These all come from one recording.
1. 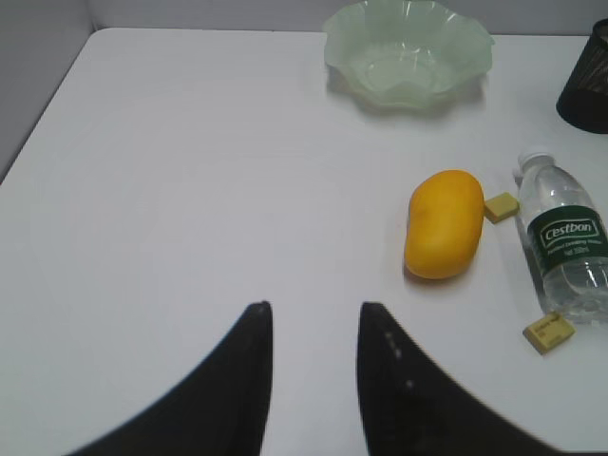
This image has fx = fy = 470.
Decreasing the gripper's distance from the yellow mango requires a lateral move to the right.
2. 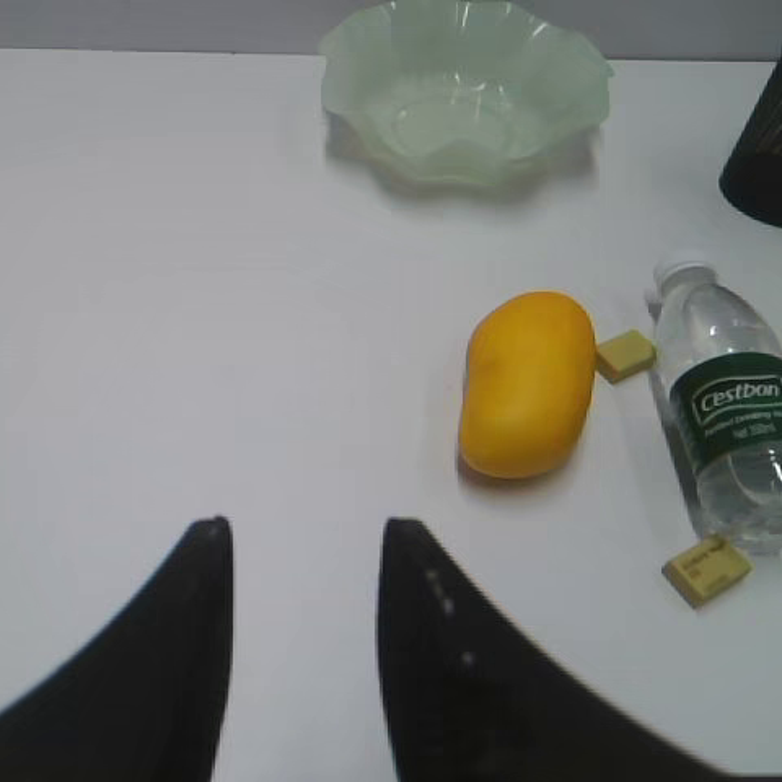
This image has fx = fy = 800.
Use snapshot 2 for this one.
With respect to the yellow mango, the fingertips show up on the left side of the frame.
